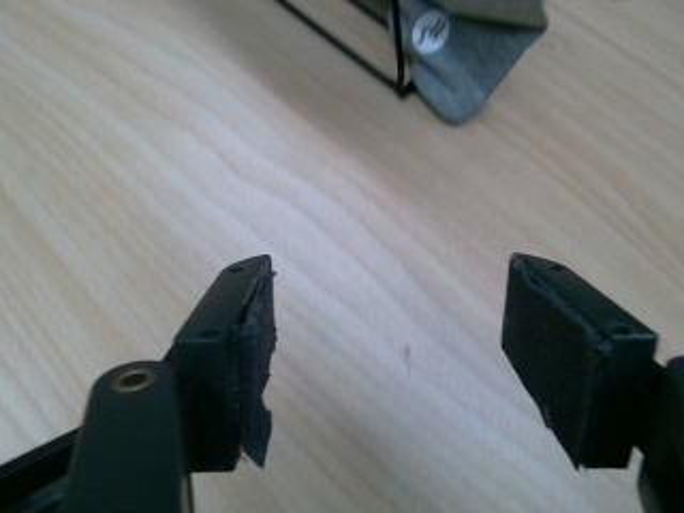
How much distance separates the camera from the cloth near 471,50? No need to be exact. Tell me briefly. The estimated depth of the cloth near 471,50 from the camera is 0.21 meters.
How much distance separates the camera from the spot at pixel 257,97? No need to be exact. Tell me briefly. The estimated depth of the spot at pixel 257,97 from the camera is 0.21 meters.
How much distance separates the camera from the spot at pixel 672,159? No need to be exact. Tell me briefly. The estimated depth of the spot at pixel 672,159 from the camera is 0.23 meters.
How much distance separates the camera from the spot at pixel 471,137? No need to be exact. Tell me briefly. The estimated depth of the spot at pixel 471,137 from the camera is 0.22 meters.
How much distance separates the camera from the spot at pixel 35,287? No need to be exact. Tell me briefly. The estimated depth of the spot at pixel 35,287 from the camera is 0.15 meters.
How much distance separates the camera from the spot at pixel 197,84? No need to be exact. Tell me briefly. The estimated depth of the spot at pixel 197,84 from the camera is 0.21 meters.
